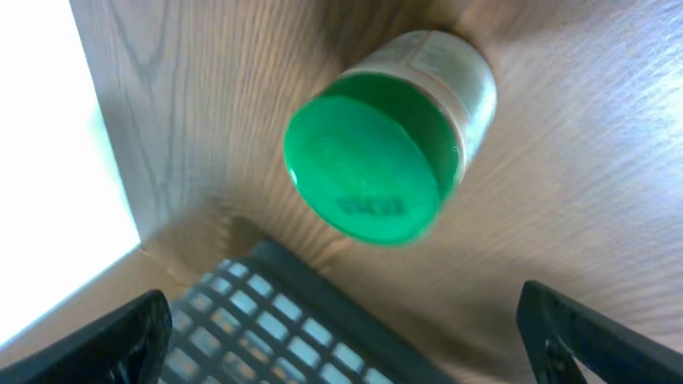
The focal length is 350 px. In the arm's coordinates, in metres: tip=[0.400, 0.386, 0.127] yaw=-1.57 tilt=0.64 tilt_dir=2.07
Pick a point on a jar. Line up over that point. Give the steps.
Jar: pixel (385, 134)
Spot straight below the gripper: (411, 214)
Error right in the picture ≈ -0.013 m
Error up in the picture ≈ 0.029 m
Picture right, in the arm's axes = (cos(yaw), sin(yaw)) = (cos(-1.57), sin(-1.57)) = (0.001, -1.000)
Picture up, in the arm's axes = (-sin(yaw), cos(yaw)) = (1.000, 0.001)
Move = error right · picture right + error up · picture up = -0.013 · (0.001, -1.000) + 0.029 · (1.000, 0.001) = (0.029, 0.013) m
Goal = tip + move = (0.400, 0.386) + (0.029, 0.013) = (0.429, 0.399) m
Length of the move = √(0.029² + 0.013²) = 0.032 m
Lined up before moving (within 0.02 m)? 0.032 ≥ 0.02, so no
